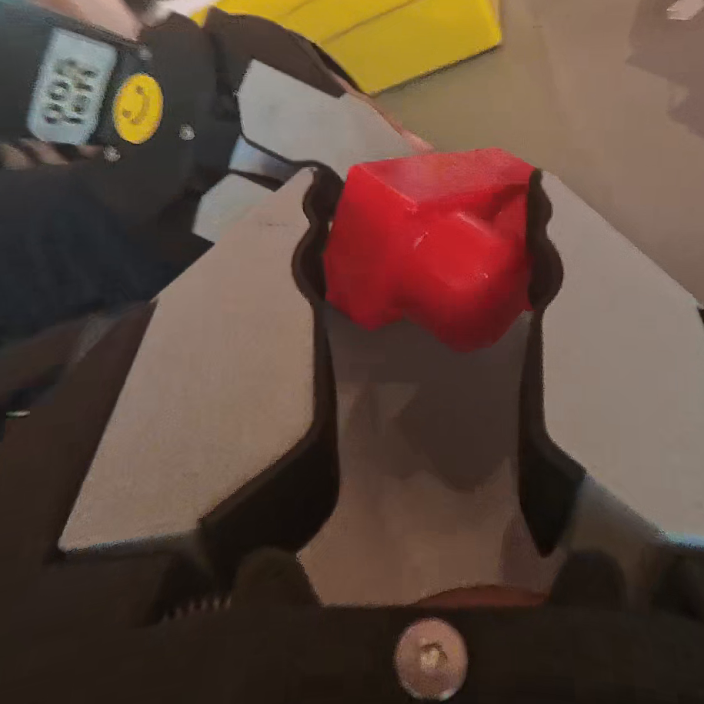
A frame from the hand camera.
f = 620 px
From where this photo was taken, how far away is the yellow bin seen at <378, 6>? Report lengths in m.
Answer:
Somewhere near 0.349 m.
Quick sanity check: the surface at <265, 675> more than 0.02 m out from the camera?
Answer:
yes
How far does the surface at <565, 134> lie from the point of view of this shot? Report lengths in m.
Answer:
I'd say 0.273 m.
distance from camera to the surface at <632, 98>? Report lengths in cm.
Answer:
Depth: 26.4 cm.
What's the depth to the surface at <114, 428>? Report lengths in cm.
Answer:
I'd say 8.0 cm.
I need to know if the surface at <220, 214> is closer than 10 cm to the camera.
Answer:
no
